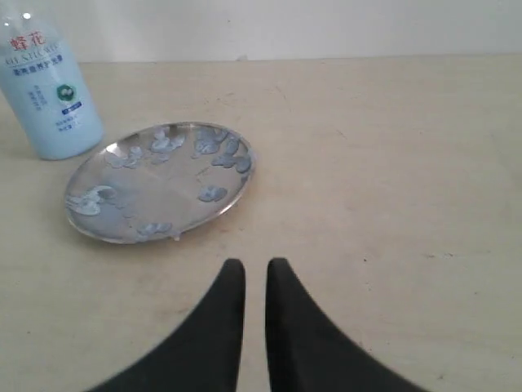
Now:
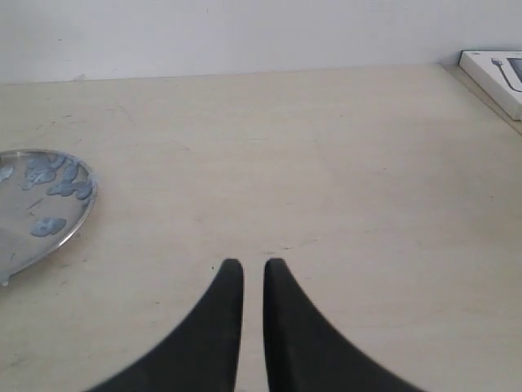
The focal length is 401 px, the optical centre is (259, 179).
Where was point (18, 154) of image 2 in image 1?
[190, 126]
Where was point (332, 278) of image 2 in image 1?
[505, 299]
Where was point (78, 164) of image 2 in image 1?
[239, 140]
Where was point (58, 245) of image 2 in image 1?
[220, 212]
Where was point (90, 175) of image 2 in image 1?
[249, 151]
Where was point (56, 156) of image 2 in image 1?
[221, 130]
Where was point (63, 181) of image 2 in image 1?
[225, 154]
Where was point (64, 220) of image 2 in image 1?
[225, 190]
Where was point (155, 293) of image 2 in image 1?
[304, 274]
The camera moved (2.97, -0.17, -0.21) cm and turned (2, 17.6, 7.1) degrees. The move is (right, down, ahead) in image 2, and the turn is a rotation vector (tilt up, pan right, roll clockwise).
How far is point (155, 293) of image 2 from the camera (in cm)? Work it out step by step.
Match in image 1: (304, 274)
Lens distortion: small
Without the rotation = (304, 274) rotated by (-2, -17.6, -7.1) degrees = (192, 291)
Disparity in x = 192 - 155 = 37 px
Pixels from centre = 192 - 259 = -67 px
Depth = (focal length * move right - pixels from centre * move ahead) / disparity = (401 * 2.97 - (-67) * (-0.21)) / 37 = (1190.97 - 14.07) / 37 = 1176.9 / 37 = 31.8 cm
